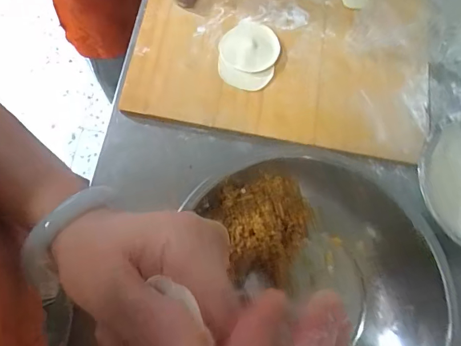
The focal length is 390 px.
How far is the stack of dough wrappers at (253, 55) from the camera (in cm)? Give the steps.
Opposite edges: (249, 18), (249, 91)
Actual span ~ 10.1 cm
Span in pixels = 91 - 18 = 73 px
Depth = focal length * actual span / span in pixels = 390 * 10.1 / 73 = 54.0 cm
